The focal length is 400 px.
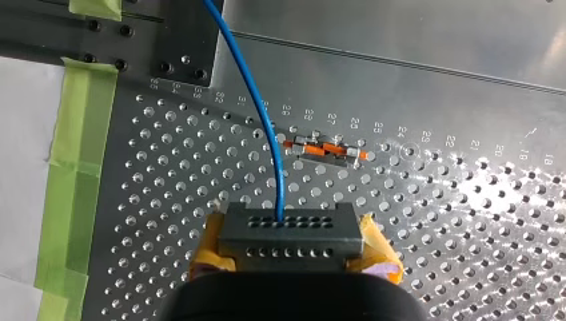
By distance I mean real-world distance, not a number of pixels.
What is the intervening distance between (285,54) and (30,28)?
0.789ft

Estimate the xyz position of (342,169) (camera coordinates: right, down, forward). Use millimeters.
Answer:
(50, -2, 347)

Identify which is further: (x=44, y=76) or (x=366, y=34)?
(x=44, y=76)

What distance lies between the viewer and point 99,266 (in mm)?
375

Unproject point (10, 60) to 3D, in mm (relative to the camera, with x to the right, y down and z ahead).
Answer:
(-252, -102, 369)

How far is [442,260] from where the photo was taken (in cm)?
34.5

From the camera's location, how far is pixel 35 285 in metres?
0.38

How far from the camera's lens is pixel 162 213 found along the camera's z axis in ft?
1.20

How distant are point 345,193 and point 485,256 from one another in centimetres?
12.9

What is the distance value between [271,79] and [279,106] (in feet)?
0.08

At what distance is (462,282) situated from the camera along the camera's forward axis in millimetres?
345

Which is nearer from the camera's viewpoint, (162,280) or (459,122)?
(459,122)

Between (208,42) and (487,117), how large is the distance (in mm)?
242

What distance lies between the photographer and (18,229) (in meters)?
0.38

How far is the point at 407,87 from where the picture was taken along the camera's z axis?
33.7 centimetres

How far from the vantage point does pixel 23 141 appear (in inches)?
14.72

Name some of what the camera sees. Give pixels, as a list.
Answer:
- grey connector (287, 232)
- orange-tipped clip (325, 147)
- blue cable (258, 100)
